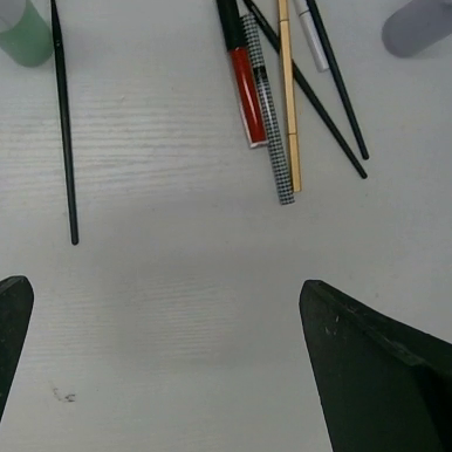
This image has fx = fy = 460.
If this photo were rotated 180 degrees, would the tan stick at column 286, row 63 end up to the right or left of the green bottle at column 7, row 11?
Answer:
left
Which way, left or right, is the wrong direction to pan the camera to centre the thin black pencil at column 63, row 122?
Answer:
right
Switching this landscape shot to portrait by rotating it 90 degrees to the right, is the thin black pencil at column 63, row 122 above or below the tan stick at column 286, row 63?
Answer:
above
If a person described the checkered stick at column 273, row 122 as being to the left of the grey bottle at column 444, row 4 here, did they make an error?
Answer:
no
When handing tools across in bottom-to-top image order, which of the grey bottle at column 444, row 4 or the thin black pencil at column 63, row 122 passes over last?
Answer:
the grey bottle
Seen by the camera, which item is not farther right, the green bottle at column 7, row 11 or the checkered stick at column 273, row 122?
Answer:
the green bottle
